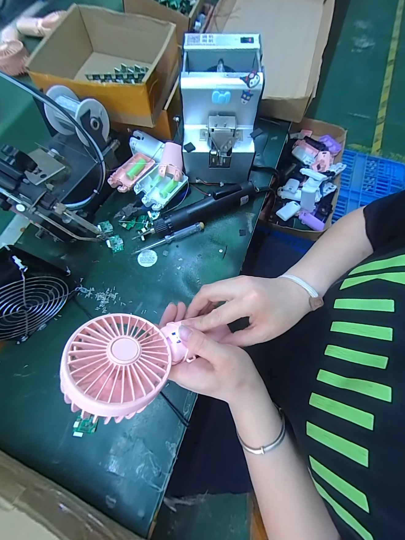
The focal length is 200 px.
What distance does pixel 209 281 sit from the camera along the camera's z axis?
1.180 feet

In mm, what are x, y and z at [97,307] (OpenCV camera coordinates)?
(-178, 63, 345)

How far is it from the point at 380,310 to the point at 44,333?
1.493 ft

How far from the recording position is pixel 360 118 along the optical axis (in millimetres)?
1417

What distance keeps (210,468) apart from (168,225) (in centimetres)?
51.7

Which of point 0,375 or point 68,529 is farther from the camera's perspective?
point 0,375

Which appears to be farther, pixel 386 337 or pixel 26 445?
pixel 26 445

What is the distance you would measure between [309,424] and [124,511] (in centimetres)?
26.8

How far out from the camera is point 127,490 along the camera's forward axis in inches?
10.48

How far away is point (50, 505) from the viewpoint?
23.7 centimetres

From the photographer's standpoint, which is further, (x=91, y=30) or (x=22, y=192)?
(x=91, y=30)

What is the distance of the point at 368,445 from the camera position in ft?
0.50

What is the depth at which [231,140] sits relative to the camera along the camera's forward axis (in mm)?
338

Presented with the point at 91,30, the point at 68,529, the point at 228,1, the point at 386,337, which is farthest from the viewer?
the point at 228,1

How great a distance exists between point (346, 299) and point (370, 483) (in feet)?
0.47

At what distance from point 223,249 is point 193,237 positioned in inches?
2.42

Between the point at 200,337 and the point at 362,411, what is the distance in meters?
0.15

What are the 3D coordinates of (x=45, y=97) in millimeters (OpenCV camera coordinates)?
(-205, -225, 267)

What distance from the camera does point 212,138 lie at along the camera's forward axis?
1.106 ft

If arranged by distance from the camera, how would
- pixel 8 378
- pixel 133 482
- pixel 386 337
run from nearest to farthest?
1. pixel 386 337
2. pixel 133 482
3. pixel 8 378

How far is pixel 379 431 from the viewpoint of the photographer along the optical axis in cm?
15.3

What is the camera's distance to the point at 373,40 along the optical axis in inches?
67.31

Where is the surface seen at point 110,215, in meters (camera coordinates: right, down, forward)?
(-0.179, -0.106, 0.398)
